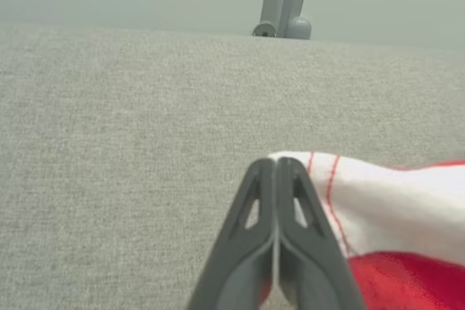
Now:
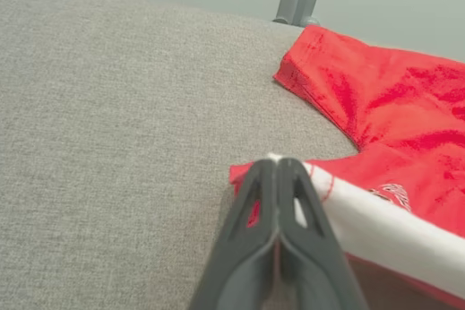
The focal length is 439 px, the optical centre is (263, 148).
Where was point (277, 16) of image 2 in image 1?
[261, 21]
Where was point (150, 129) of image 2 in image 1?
[109, 259]
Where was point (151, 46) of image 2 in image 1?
[105, 103]
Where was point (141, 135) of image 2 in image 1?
[94, 276]
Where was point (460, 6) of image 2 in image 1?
out of view
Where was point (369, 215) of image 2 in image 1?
moved
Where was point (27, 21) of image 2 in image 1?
out of view
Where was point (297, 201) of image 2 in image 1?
on the gripper
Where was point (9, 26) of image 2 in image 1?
out of view
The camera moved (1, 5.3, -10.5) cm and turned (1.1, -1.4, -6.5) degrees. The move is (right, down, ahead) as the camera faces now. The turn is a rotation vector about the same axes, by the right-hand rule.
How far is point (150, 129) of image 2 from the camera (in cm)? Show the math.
In image 1: (109, 259)
Lens distortion: small
Corrected for the turn = (109, 259) rotated by (-1.1, 1.4, 6.5) degrees = (108, 249)
Parallax in y = 249 - 129 = 120 px
Pixels from centre = 249 - 148 = 101 px
Depth = (focal length · move down - pixels from centre · move ahead) / parallax = (439 · 5.3 - 101 · (-10.5)) / 120 = (2326.7 - (-1060.5)) / 120 = 3387.2 / 120 = 28.2 cm
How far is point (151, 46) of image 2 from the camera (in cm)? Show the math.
In image 1: (105, 103)
Lens distortion: small
Corrected for the turn = (105, 103) rotated by (-1.1, 1.4, 6.5) degrees = (123, 95)
Parallax in y = 95 - 46 = 49 px
Pixels from centre = 95 - 148 = -53 px
Depth = (focal length · move down - pixels from centre · move ahead) / parallax = (439 · 5.3 - (-53) · (-10.5)) / 49 = (2326.7 - 556.5) / 49 = 1770.2 / 49 = 36.1 cm
